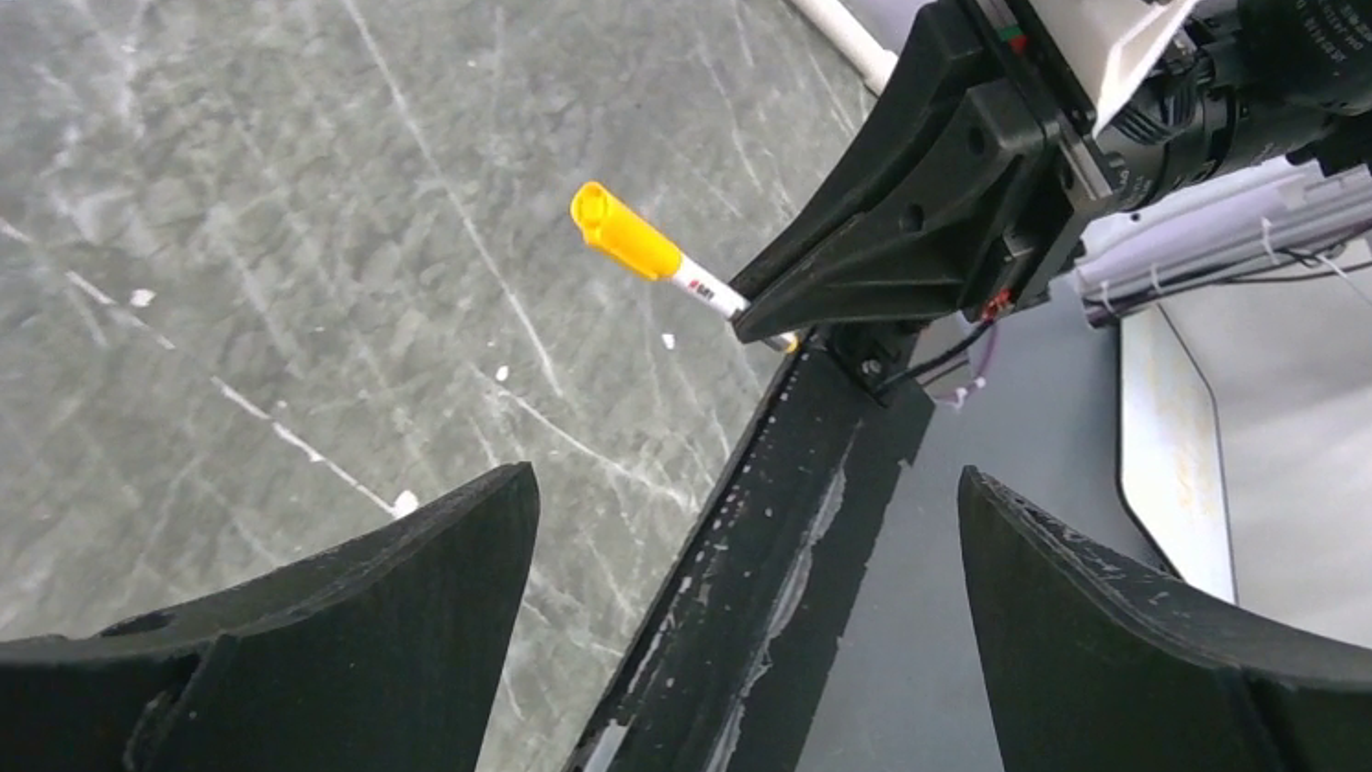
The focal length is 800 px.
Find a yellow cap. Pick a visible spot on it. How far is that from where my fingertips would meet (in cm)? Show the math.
Where the fingertips would meet: pixel (745, 486), depth ≈ 14.9 cm
Yellow cap: pixel (620, 232), depth ≈ 20.9 cm
Ahead = object depth - fingertip depth = 20.9 - 14.9 = 6.0 cm
Right of the fingertips ≈ -3.5 cm
Down from the fingertips ≈ -6.0 cm
Distance = sqrt(ahead^2 + right^2 + down^2) = sqrt(6.0^2 + (-3.5)^2 + (-6.0)^2) = 9.2 cm
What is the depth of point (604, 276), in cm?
44.7
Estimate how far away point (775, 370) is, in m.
0.521
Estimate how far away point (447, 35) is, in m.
0.417
